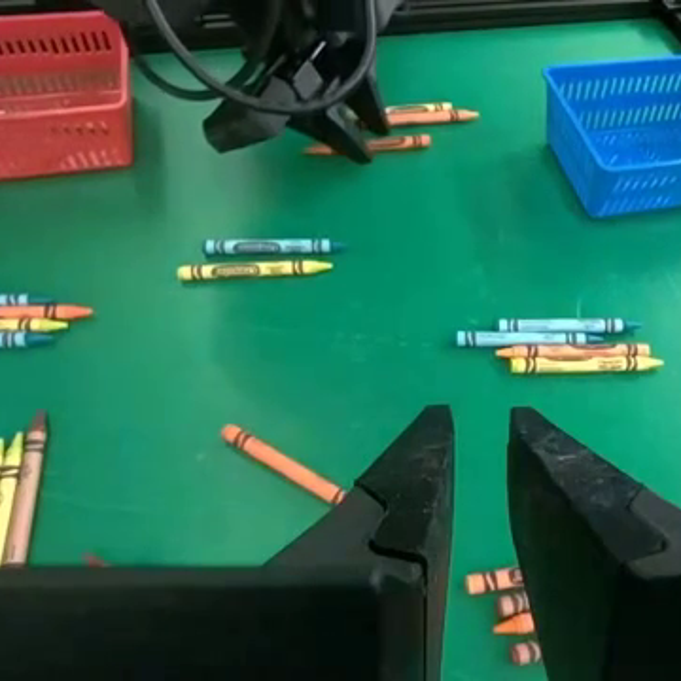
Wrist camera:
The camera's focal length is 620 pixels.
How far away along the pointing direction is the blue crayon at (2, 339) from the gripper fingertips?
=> 8.6 inches
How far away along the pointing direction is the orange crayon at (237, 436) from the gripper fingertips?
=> 7.2 inches
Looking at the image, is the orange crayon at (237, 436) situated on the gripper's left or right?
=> Left
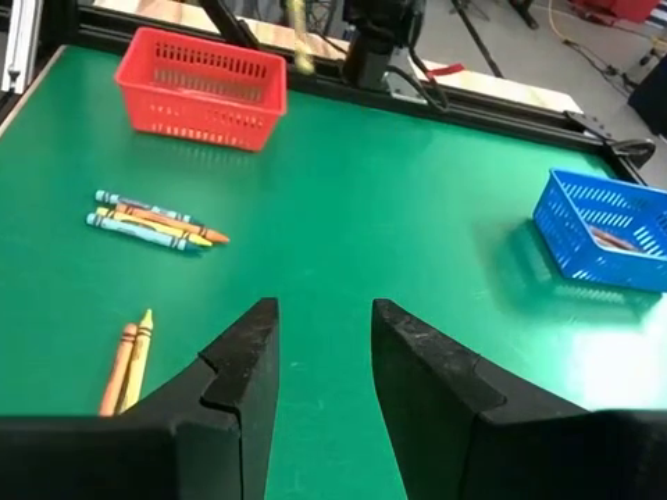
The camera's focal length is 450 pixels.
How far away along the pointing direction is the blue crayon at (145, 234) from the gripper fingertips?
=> 9.2 inches
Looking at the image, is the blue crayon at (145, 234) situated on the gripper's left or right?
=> Left
